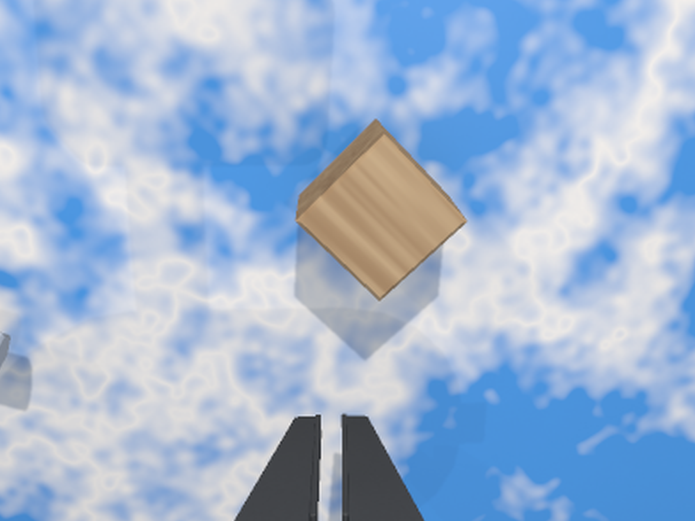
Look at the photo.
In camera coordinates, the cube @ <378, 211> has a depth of 11.9 centimetres.
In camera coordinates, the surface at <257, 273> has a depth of 14.5 centimetres.
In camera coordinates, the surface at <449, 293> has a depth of 14.7 centimetres.
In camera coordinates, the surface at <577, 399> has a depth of 15.7 centimetres.
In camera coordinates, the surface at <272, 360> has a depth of 15.1 centimetres.
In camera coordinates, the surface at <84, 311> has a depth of 14.6 centimetres.
